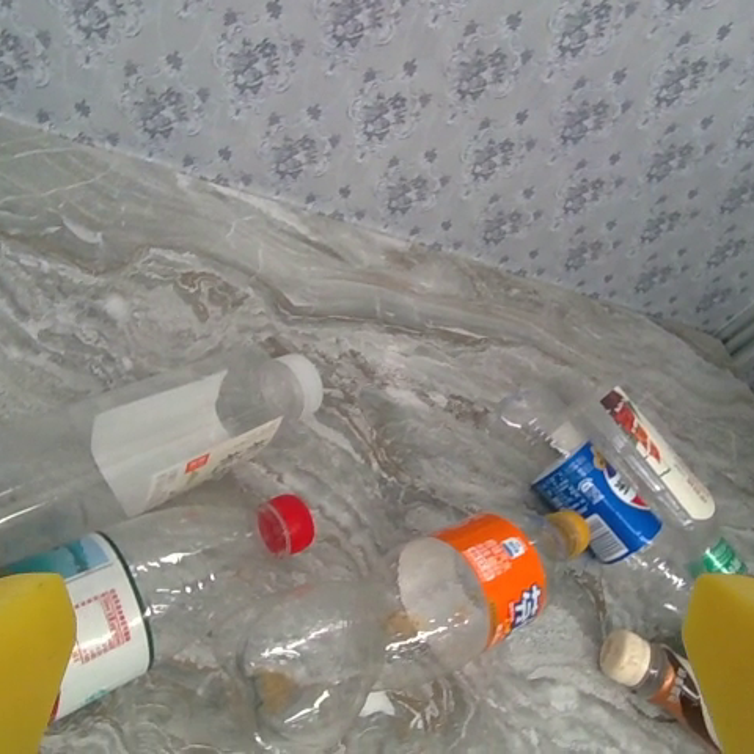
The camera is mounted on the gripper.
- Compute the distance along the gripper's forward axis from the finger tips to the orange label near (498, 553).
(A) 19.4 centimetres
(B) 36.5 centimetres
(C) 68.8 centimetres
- A
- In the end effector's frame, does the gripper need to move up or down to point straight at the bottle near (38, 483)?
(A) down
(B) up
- A
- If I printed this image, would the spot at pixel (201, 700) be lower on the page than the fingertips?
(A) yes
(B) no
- A
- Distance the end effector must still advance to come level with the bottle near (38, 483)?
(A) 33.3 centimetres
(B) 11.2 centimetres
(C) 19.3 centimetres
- C
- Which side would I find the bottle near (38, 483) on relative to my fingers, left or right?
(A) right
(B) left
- B
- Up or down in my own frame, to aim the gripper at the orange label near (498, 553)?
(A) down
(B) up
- A
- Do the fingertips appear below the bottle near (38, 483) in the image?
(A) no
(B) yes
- B
